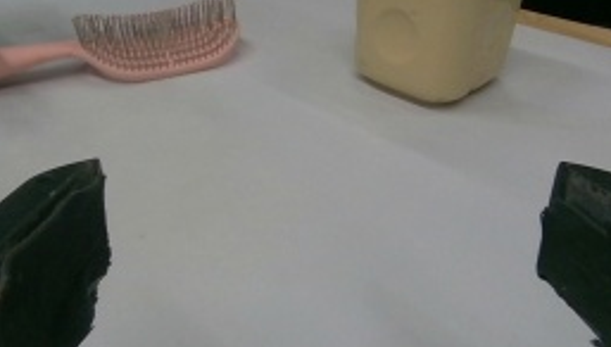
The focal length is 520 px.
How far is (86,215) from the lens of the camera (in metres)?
0.081

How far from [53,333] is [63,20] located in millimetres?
454

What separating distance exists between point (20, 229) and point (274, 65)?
0.325m

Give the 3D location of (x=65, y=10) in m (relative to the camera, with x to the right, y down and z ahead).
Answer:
(-0.231, -0.157, 0.477)

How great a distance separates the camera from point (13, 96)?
1.109 ft

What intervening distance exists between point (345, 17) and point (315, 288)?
1.016ft

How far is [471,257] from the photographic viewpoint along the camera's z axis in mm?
225

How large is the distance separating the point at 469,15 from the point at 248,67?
0.159 meters

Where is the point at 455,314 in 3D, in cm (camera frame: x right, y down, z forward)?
(5.6, 5.4, 20.2)

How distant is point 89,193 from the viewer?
0.268 ft

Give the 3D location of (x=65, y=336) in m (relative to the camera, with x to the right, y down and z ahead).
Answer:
(-0.036, 0.025, 0.076)

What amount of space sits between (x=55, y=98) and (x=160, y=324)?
0.211 m

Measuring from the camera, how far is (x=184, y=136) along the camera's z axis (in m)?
0.300

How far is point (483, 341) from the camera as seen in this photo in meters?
0.192

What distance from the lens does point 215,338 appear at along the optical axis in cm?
19.0

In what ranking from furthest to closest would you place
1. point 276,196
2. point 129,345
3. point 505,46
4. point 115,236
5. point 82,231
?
point 505,46 → point 276,196 → point 115,236 → point 129,345 → point 82,231

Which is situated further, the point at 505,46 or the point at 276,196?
the point at 505,46

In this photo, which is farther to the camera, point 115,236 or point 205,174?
point 205,174

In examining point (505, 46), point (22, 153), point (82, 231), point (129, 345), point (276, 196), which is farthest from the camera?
point (505, 46)

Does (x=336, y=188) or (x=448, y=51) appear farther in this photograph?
(x=448, y=51)

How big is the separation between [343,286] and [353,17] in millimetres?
308

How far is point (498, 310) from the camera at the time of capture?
0.668 feet

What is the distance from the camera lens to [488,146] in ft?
0.966
